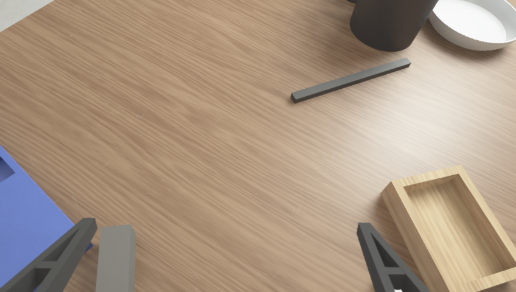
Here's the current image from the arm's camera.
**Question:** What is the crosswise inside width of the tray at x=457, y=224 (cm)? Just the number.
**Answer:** 5.3

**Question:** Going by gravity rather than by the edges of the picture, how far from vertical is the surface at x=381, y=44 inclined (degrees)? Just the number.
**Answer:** 2

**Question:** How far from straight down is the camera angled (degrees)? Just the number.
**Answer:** 34

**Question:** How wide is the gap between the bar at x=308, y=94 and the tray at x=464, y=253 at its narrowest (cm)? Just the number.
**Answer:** 11.2

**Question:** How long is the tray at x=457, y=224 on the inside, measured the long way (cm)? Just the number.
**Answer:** 7.7

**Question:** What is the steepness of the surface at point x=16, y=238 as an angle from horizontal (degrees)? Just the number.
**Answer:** 0

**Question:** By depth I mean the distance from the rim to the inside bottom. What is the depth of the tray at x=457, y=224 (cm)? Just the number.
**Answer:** 1.6

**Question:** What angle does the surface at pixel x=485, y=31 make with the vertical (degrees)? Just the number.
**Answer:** 90

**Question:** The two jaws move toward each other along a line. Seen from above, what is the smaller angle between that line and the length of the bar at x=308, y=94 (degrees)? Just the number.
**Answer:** 27

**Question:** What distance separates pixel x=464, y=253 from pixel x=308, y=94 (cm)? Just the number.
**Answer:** 18.6

